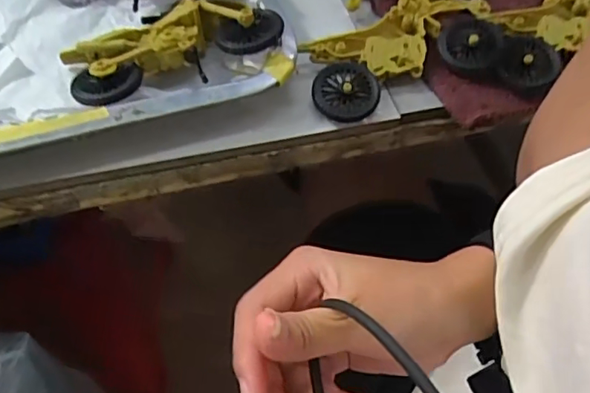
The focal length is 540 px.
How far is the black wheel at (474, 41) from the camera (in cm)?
32.6
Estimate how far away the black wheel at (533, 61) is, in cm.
32.5
